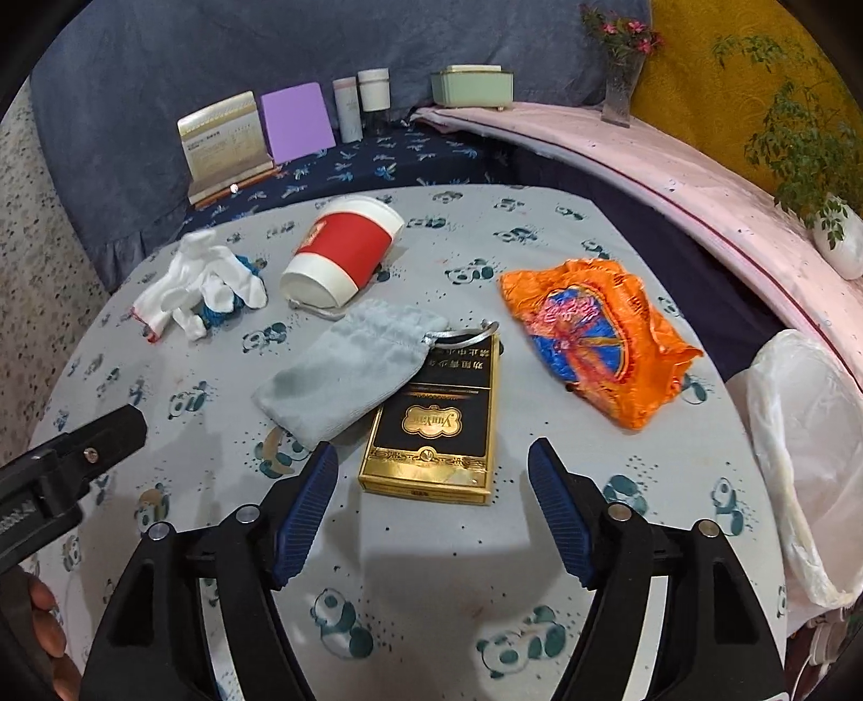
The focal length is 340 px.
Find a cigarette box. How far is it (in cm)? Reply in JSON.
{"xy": [432, 426], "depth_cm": 14.5}
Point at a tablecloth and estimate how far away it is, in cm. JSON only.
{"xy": [540, 227], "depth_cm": 28.3}
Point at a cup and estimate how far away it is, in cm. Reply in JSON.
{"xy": [346, 251], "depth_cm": 21.4}
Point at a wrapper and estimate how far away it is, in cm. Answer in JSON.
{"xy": [588, 335], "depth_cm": 18.0}
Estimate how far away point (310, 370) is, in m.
0.180
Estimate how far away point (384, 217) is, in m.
0.233
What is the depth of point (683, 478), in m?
0.126
